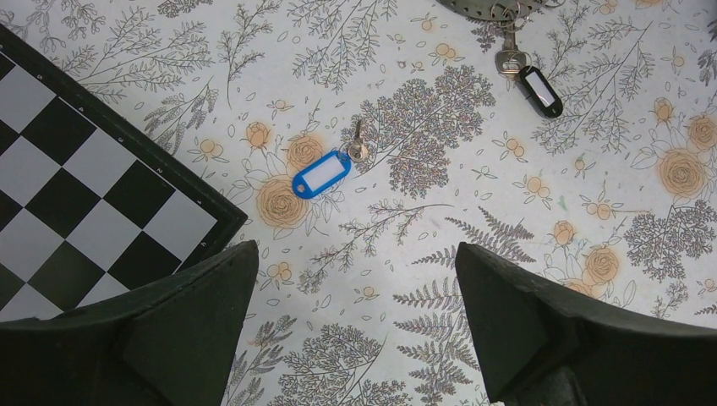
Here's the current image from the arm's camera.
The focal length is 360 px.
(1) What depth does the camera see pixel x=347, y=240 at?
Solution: Pixel x=347, y=240 appears at a camera distance of 27.5 cm.
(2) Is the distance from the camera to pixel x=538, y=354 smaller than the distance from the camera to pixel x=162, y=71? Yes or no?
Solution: Yes.
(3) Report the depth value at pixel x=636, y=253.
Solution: From the lens, pixel x=636, y=253 is about 28.8 cm away.
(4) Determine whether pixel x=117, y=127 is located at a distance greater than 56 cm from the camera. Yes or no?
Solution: No.
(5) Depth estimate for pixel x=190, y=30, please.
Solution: The camera is separated from pixel x=190, y=30 by 28.5 cm.
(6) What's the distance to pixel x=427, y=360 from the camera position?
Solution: Measured from the camera, pixel x=427, y=360 is 26.9 cm away.
